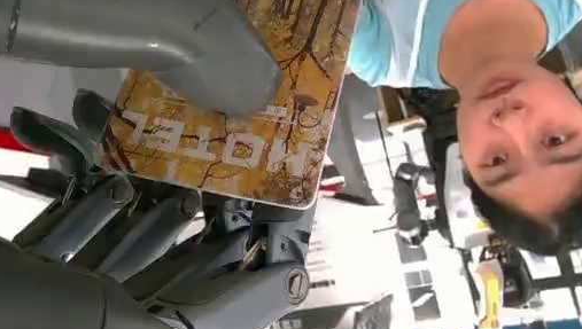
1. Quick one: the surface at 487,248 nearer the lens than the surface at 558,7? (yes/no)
No.
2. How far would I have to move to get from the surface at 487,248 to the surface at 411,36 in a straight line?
1.31 meters.
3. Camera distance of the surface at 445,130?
1.87 meters.
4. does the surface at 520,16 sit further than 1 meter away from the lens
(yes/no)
No.
